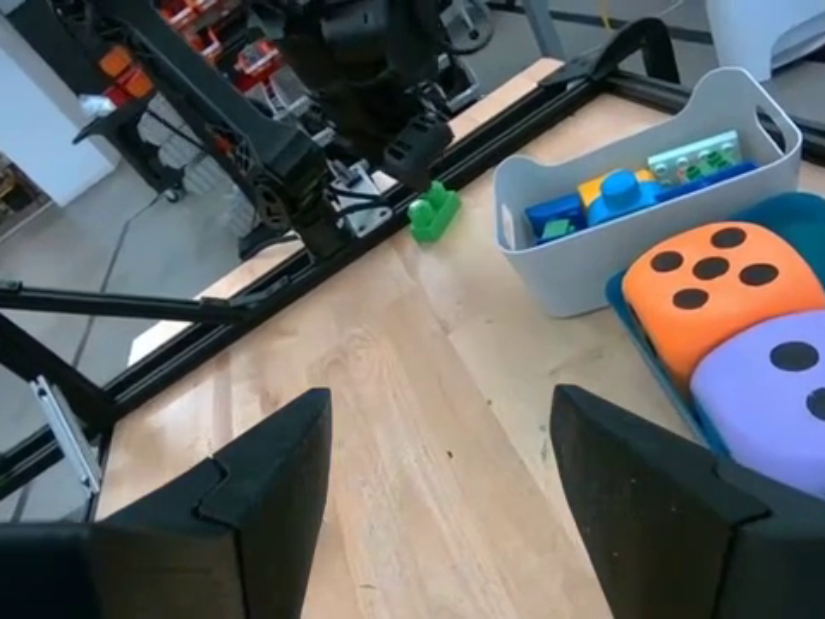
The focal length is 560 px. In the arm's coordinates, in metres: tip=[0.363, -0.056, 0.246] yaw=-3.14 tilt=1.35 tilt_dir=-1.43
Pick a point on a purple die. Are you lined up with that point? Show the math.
Purple die: pixel (813, 387)
Going straight down, the gripper lands: below the picture
Offset right in the picture ≈ 0.102 m
Offset up in the picture ≈ 0.089 m
Picture right, in the arm's axes = (cos(yaw), sin(yaw)) = (cos(-3.14), sin(-3.14)) = (-1.000, -0.002)
Picture up, in the arm's axes = (-sin(yaw), cos(yaw)) = (0.002, -1.000)
Move = offset right · picture right + offset up · picture up = 0.102 · (-1.000, -0.002) + 0.089 · (0.002, -1.000) = (-0.102, -0.089) m
Goal = tip + move = (0.363, -0.056) + (-0.102, -0.089) = (0.261, -0.145) m
Length of the move = √((-0.102)² + (-0.089)²) = 0.135 m
Lined up (within 0.02 m)? 0.135 ≥ 0.02, so no
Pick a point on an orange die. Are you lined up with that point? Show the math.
Orange die: pixel (721, 277)
Going straight down, the gripper lands: below the picture
Offset right in the picture ≈ 0.101 m
Offset up in the picture ≈ 0.164 m
Picture right, in the arm's axes = (cos(yaw), sin(yaw)) = (cos(-3.14), sin(-3.14)) = (-1.000, -0.002)
Picture up, in the arm's axes = (-sin(yaw), cos(yaw)) = (0.002, -1.000)
Move = offset right · picture right + offset up · picture up = 0.101 · (-1.000, -0.002) + 0.164 · (0.002, -1.000) = (-0.101, -0.164) m
Goal = tip + move = (0.363, -0.056) + (-0.101, -0.164) = (0.262, -0.220) m
Length of the move = √((-0.101)² + (-0.164)²) = 0.193 m
Lined up (within 0.02 m)? 0.193 ≥ 0.02, so no
